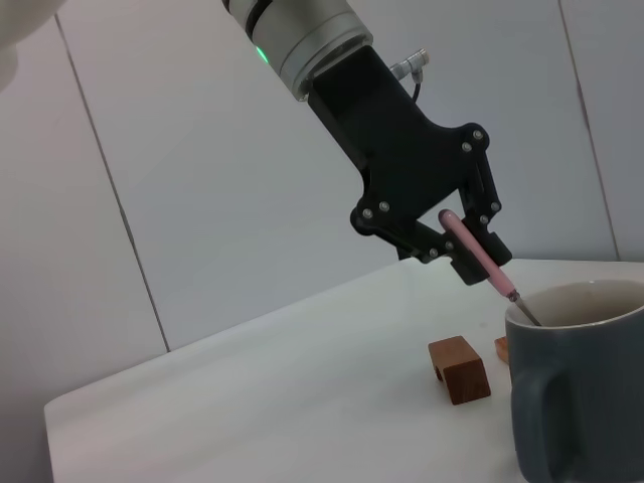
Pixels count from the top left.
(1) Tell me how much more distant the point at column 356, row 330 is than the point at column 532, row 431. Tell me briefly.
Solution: Close to 414 mm.
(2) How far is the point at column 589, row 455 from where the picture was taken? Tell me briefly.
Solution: 302 mm from the camera.
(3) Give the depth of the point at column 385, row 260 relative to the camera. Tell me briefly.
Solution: Approximately 1006 mm.
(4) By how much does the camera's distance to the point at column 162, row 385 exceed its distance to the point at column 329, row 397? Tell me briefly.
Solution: By about 176 mm.
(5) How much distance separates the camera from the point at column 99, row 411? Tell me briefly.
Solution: Somewhere near 677 mm.
